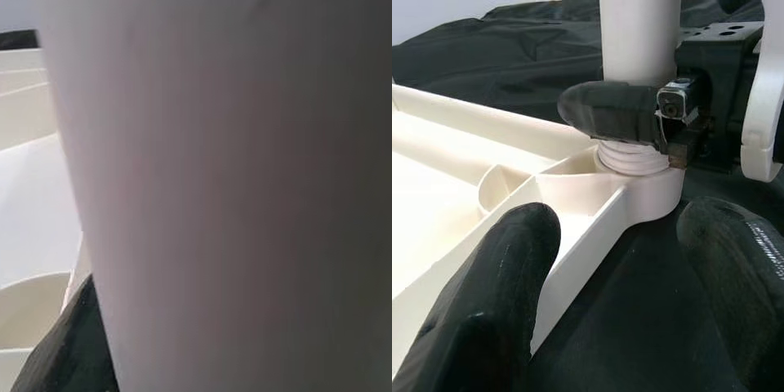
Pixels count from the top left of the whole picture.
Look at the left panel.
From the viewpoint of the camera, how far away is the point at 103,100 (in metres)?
0.046

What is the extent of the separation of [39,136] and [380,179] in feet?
0.776

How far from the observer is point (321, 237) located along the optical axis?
48 mm

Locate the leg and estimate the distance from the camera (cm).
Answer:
(303,201), 4.5 cm

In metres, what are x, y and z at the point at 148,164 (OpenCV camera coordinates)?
(-0.005, -0.003, 0.046)

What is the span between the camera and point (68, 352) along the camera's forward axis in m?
0.061

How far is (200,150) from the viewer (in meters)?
0.044

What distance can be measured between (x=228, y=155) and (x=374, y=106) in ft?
0.044

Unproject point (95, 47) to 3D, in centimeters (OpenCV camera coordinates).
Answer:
(-0.9, -1.3, 4.4)

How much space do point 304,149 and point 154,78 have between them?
15 millimetres

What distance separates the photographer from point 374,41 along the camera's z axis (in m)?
0.039

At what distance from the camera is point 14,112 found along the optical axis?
258 mm

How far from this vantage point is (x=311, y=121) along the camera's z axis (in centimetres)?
4.2

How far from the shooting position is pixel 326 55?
1.55 inches
